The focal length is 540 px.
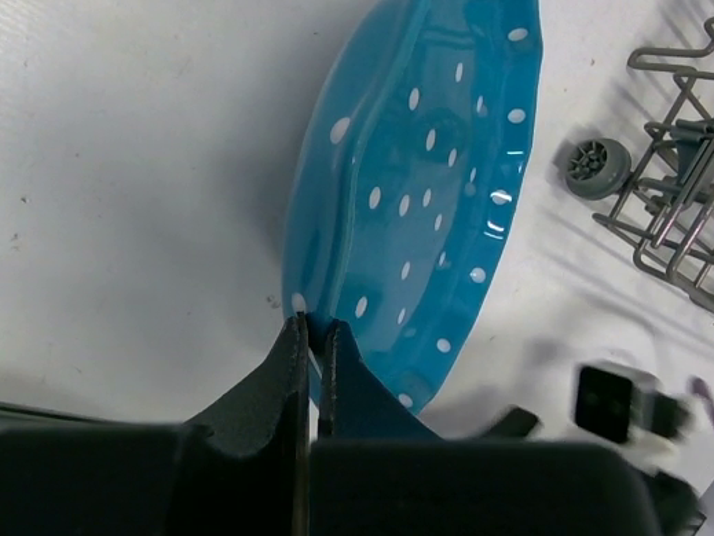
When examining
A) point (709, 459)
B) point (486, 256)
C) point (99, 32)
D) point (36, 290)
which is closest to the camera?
point (99, 32)

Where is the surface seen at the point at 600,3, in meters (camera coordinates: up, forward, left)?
(0.144, 0.291, -0.132)

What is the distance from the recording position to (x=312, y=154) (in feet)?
0.470

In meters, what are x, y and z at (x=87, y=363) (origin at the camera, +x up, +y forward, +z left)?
(-0.043, 0.238, 0.121)

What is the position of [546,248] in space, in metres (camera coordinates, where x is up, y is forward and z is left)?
(0.013, 0.354, -0.124)

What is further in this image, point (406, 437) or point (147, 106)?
point (147, 106)

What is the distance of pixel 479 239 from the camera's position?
26.8 cm

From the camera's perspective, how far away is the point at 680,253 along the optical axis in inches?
9.92

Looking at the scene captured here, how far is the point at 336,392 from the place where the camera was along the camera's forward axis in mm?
92

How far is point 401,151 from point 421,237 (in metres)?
0.045

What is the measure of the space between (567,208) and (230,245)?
8.66 inches

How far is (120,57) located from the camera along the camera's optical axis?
195 mm

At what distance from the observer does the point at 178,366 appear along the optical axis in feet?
0.855

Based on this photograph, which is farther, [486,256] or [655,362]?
[655,362]

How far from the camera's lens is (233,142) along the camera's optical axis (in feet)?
0.749

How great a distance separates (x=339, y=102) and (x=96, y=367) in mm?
175

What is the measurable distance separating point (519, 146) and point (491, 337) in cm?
15.0

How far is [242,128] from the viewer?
0.228m

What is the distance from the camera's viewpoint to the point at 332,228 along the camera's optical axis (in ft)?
0.452

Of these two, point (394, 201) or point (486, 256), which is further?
point (486, 256)

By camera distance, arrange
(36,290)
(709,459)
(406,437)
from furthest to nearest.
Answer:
(709,459), (36,290), (406,437)

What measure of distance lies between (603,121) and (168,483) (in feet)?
1.160

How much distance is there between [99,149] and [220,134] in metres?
0.048
